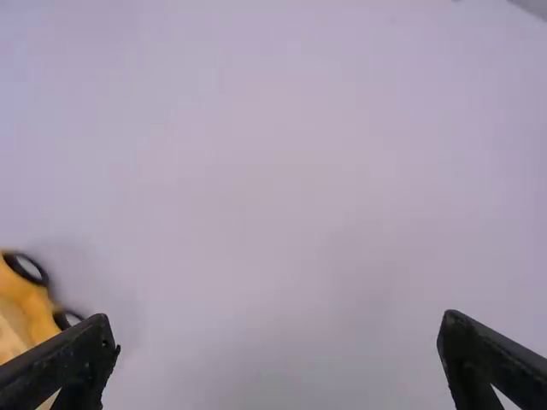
side shift to align with the black wheel at column 12, row 258 (cm): 15 left
fingertip advance needed to reach the black wheel at column 12, row 258 (cm): 8
